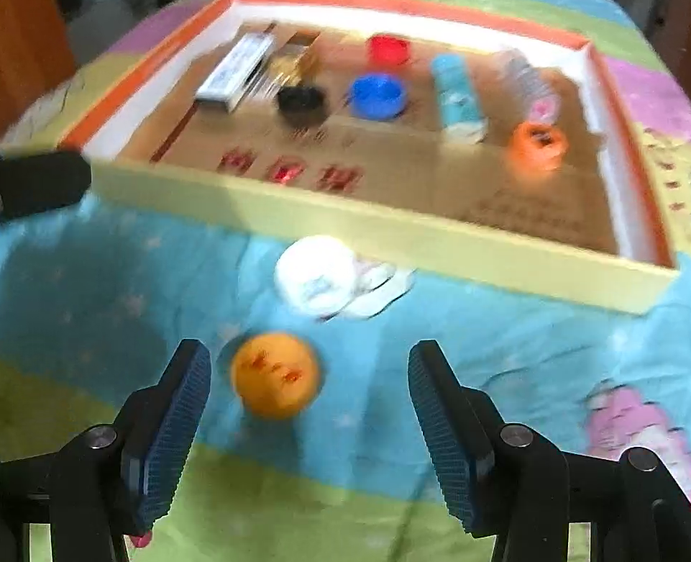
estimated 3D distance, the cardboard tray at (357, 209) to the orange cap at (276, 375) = 6.6 centimetres.
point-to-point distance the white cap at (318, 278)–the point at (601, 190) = 16.5 centimetres.
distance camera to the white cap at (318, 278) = 17.7 centimetres.
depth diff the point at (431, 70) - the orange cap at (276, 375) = 13.0 centimetres.
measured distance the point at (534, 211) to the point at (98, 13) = 276.5 centimetres.
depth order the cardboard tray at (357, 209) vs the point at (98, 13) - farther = The point at (98, 13).
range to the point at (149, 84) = 24.4 centimetres.
